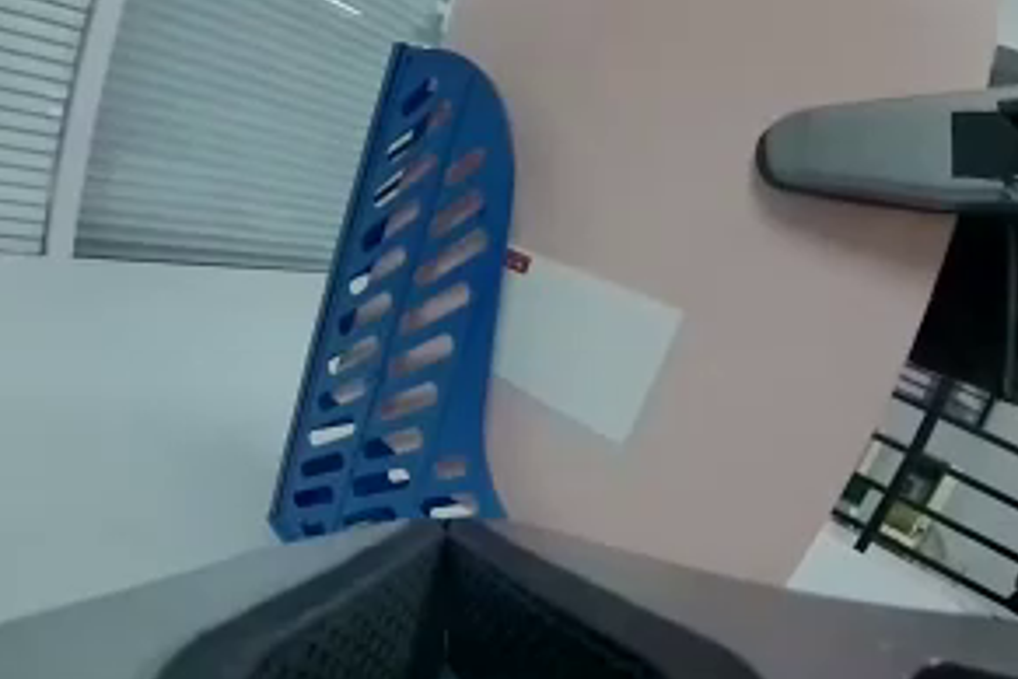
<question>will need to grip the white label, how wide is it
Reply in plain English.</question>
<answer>The breadth of the white label is about 6.7 centimeters.</answer>
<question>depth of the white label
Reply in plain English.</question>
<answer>The range from the camera to the white label is 19.8 centimeters.</answer>
